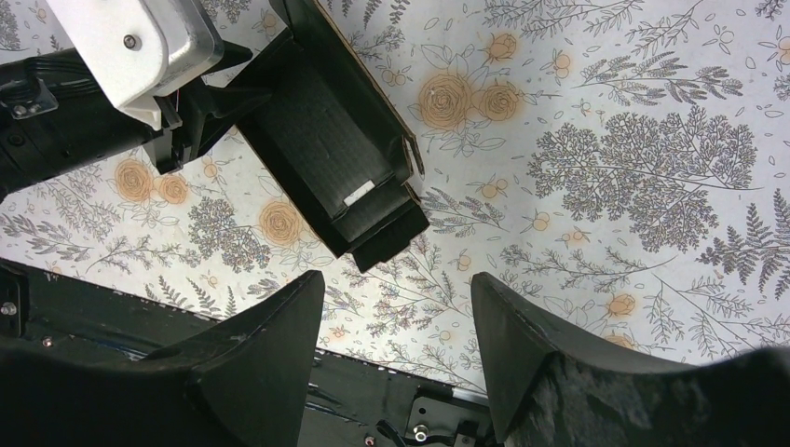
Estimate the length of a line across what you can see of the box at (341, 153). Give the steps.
Real size ≈ 18.4 cm
Endpoints: (265, 47), (407, 245)
Size in the image = sqrt((407 - 265)^2 + (245 - 47)^2) = 244 px
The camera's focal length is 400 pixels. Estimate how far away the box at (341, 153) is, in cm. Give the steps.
Depth = focal length * real size / size in the image = 400 * 18.4 / 244 = 30.2 cm
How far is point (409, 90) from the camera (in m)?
0.312
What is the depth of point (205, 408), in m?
0.060
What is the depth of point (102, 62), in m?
0.150
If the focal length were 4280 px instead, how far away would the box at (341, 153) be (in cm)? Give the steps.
Depth = focal length * real size / size in the image = 4280 * 18.4 / 244 = 322.8 cm
